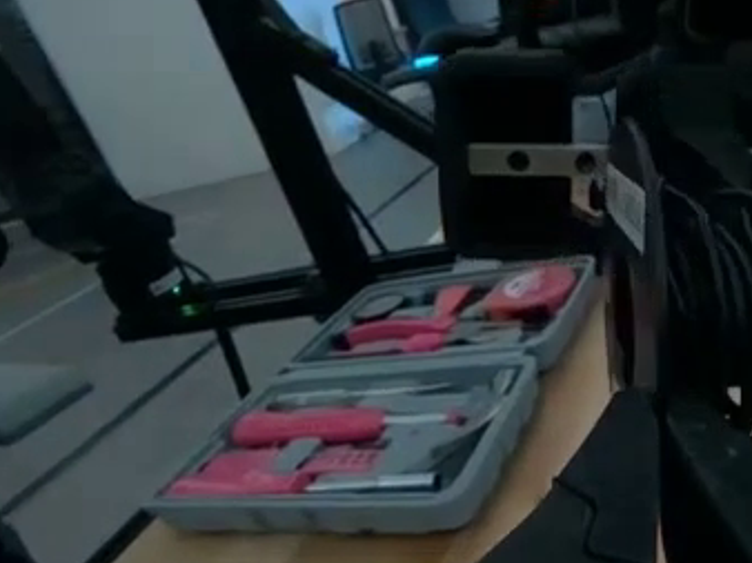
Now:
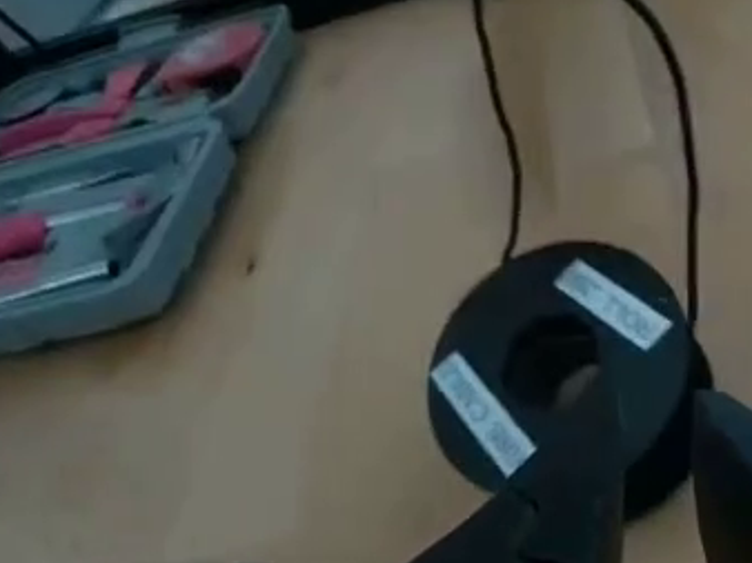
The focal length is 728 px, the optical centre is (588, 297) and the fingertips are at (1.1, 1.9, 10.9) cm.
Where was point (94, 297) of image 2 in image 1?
[419, 505]
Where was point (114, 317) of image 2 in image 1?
[427, 524]
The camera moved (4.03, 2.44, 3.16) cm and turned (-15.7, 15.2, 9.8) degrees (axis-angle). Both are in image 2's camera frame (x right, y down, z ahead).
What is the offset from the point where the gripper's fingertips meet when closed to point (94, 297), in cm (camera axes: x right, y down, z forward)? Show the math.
Match in image 1: (419, 505)
Lens distortion: small
With the camera's turn undone = (419, 505) rotated by (15.7, -15.2, -9.8) degrees = (235, 353)
Disparity in x = 235 - 94 = 141 px
Pixels from centre = 235 - 588 = -353 px
Depth = (focal length * move right - pixels from centre * move ahead) / disparity = (728 * 4.03 - (-353) * 3.16) / 141 = (2933.84 - (-1115.48)) / 141 = 4049.32 / 141 = 28.7 cm
Right of the camera: about -19.7 cm
Down from the camera: about 0.0 cm
From the fingertips = (right, down, depth) - fingertips = (-19.7, 0.0, 28.7) - (1.1, 1.9, 10.9) = (-20.8, -1.9, 17.8) cm
Would closing now pinch that exact spot? no
